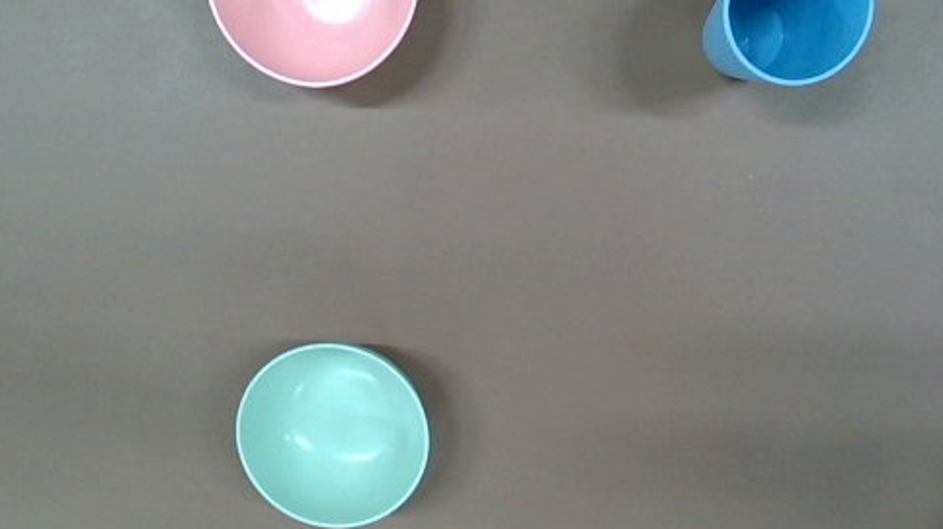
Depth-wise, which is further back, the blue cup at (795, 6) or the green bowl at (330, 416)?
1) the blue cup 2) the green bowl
2
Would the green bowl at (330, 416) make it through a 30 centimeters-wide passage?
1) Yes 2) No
1
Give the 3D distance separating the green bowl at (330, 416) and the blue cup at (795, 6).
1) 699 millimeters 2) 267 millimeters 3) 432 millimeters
3
